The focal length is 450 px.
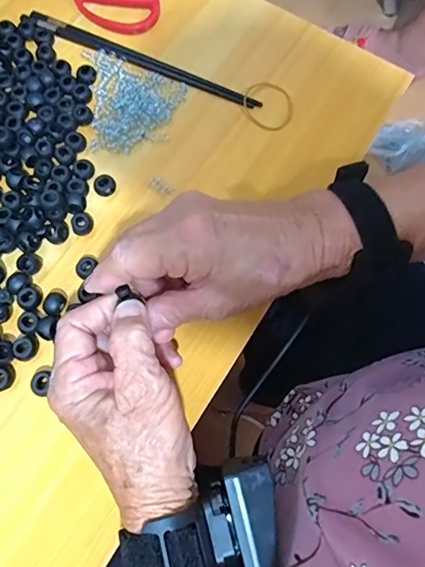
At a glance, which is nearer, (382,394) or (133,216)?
(382,394)

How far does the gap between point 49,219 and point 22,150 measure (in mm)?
64

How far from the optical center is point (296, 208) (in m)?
0.28

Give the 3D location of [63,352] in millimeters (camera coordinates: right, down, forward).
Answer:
(-89, 41, 269)

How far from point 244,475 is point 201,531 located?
0.125 ft

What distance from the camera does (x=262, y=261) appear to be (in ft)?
0.84

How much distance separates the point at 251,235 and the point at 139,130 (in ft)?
0.61

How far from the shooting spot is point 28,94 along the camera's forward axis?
380 millimetres

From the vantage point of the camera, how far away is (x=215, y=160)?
386 millimetres

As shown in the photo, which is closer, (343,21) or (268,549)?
(268,549)

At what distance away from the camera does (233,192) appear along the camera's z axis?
382mm

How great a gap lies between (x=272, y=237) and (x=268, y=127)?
0.587 feet

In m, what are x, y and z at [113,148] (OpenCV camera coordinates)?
(-0.086, -0.117, 0.382)

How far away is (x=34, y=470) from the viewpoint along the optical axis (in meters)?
0.32

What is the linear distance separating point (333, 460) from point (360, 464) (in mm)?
24

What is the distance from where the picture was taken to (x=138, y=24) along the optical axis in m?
0.42

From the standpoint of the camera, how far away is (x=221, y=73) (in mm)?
416

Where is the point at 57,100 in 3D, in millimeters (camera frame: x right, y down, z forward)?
(-135, -159, 381)

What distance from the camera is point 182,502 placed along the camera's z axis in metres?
0.25

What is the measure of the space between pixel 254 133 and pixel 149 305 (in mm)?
202

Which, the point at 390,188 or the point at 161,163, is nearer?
the point at 390,188

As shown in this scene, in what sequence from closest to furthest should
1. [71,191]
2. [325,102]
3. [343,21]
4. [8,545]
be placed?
[8,545], [71,191], [325,102], [343,21]

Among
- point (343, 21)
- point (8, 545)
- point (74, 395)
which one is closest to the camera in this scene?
point (74, 395)
